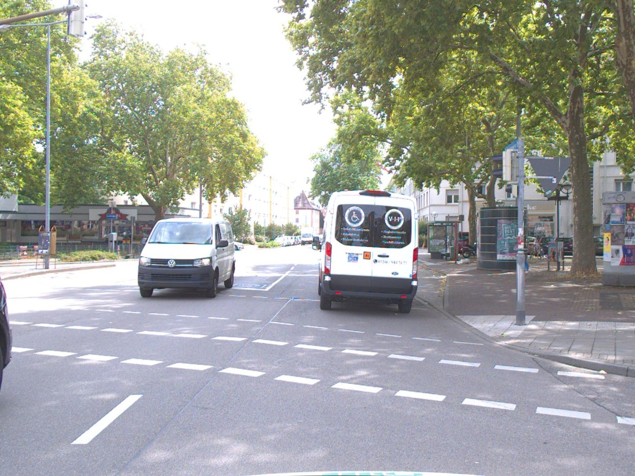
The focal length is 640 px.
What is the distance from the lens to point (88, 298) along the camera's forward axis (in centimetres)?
1606

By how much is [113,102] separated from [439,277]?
4015 cm

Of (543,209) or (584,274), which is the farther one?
(543,209)

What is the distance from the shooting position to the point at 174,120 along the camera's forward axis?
54022 millimetres

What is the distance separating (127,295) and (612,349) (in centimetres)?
1199

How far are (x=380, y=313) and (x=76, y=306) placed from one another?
6558mm

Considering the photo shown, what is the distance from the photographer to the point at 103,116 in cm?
5080

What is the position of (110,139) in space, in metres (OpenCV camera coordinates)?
(-18.83, -8.57, 58.98)

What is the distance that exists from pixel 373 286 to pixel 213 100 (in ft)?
143

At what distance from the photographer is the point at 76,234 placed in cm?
6191

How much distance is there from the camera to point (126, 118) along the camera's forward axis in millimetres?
58371

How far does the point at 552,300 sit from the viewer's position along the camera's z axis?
51.5ft

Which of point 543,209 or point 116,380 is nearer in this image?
point 116,380

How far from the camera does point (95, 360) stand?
801 cm

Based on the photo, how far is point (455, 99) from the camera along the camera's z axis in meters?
29.8

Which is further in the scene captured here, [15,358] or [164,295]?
[164,295]

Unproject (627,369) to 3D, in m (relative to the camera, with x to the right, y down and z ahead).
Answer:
(3.84, 1.55, 7.82)

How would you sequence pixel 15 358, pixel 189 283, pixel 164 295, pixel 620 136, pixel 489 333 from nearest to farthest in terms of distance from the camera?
pixel 15 358
pixel 489 333
pixel 189 283
pixel 164 295
pixel 620 136

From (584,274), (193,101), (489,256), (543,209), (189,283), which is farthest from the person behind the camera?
(543,209)

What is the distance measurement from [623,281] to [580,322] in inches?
334

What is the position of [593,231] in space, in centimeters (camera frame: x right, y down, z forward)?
(999, -24, 2293)

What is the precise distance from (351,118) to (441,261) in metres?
10.4

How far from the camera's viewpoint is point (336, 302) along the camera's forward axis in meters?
13.7
